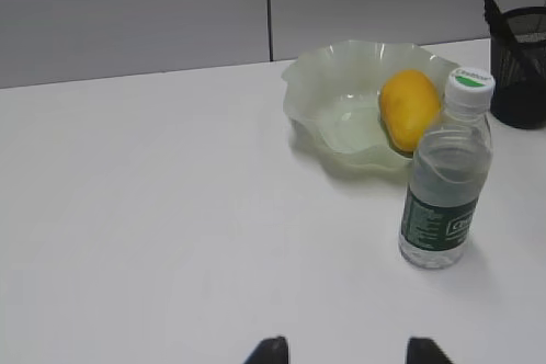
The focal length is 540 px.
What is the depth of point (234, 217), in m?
0.50
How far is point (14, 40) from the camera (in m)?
0.60
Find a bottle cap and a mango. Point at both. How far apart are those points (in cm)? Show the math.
Bottle cap: pixel (470, 84), depth ~ 35.5 cm
Mango: pixel (410, 101), depth ~ 55.4 cm
Difference in the image plane ~ 3.9 cm
Depth difference = 55.4 - 35.5 = 19.9 cm
Distance = sqrt(difference in the image plane**2 + depth difference**2) = sqrt(3.9**2 + 19.9**2) = 20.3 cm
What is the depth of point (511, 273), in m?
0.46
